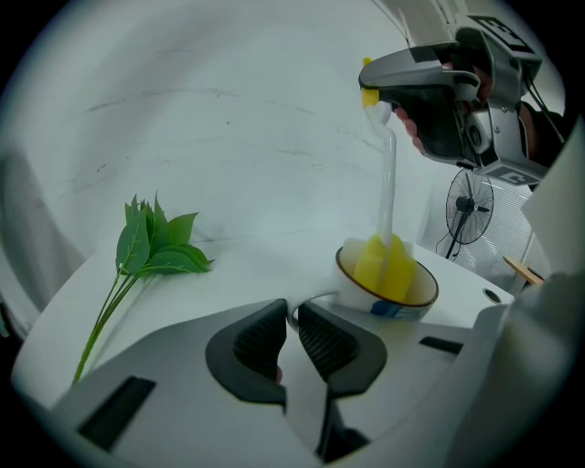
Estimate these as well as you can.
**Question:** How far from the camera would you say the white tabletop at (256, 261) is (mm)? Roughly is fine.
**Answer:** Looks like 255 mm.

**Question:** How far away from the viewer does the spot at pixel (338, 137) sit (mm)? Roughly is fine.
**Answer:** I'd estimate 344 mm.

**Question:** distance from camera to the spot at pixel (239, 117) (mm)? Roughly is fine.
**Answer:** The depth is 223 mm.

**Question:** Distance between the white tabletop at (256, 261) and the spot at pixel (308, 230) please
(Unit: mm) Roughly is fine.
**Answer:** ~201 mm

